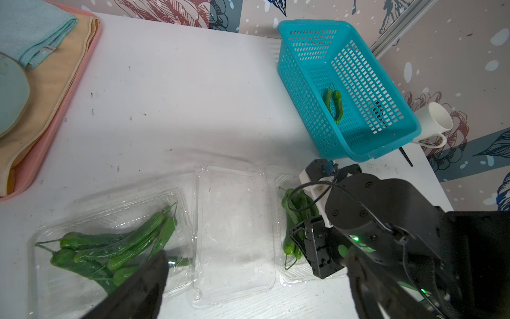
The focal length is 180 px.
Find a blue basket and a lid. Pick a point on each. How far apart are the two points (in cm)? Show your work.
Blue basket: at (326, 54), depth ≈ 55.6 cm
Lid: at (234, 261), depth ≈ 30.8 cm
Offset across the image ≈ 53.4 cm
Depth offset = 55.6 - 30.8 = 24.8 cm
Straight-line distance = sqrt(offset across the image^2 + depth offset^2) = sqrt(53.4^2 + 24.8^2) = 58.9 cm
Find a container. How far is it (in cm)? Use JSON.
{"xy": [64, 295], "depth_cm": 23.7}
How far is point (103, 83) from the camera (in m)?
0.354
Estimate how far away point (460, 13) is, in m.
0.508
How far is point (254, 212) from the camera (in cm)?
34.8
